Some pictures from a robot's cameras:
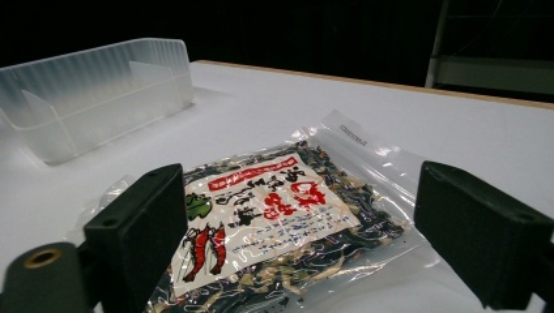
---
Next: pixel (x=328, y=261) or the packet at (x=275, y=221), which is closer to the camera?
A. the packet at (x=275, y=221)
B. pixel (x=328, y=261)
B

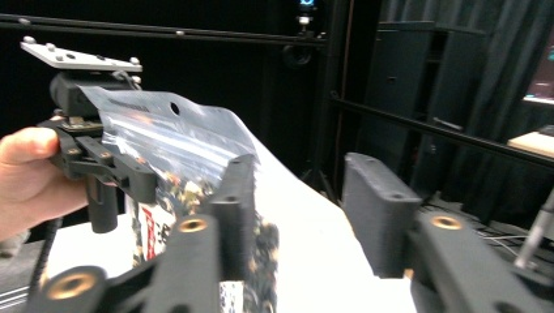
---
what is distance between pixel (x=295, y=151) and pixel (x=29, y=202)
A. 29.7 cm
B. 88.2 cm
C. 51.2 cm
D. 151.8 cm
D

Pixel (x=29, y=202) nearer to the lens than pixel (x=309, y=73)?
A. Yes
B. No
A

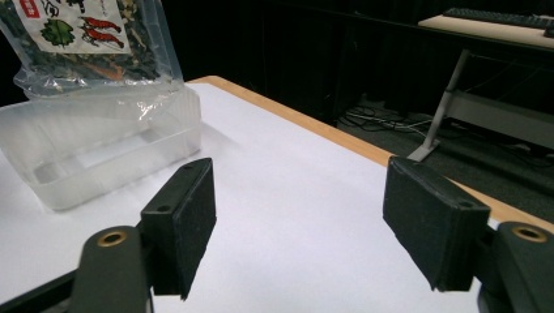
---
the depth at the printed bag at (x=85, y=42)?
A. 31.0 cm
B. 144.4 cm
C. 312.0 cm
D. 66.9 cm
A

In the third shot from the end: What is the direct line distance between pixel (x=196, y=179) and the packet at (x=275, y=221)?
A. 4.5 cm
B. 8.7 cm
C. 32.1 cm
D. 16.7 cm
B

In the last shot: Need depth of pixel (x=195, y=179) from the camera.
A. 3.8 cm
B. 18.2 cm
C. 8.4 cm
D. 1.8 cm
C

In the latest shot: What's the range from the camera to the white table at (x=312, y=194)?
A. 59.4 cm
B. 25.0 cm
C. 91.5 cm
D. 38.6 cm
D

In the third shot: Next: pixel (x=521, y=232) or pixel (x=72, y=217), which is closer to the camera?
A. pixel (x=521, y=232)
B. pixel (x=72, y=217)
A

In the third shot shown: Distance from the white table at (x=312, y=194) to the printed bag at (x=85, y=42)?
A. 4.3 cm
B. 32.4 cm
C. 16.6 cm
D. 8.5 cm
B

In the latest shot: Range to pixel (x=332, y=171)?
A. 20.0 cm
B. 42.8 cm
B

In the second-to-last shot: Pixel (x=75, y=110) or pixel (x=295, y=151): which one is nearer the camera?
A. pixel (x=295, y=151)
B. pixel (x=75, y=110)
B

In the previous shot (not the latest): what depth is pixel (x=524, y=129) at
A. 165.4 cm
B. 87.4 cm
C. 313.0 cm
A

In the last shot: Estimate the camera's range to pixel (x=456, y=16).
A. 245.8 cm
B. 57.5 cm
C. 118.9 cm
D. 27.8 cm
C

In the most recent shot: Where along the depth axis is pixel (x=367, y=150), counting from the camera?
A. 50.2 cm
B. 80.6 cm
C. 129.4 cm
A

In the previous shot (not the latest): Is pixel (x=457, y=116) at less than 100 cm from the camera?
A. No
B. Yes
A

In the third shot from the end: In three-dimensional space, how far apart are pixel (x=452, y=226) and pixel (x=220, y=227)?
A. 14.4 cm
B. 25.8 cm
A

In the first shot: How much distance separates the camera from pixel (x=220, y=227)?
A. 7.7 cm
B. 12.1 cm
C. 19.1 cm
C

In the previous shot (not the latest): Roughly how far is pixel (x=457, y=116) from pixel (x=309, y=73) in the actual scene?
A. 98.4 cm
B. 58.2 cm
A

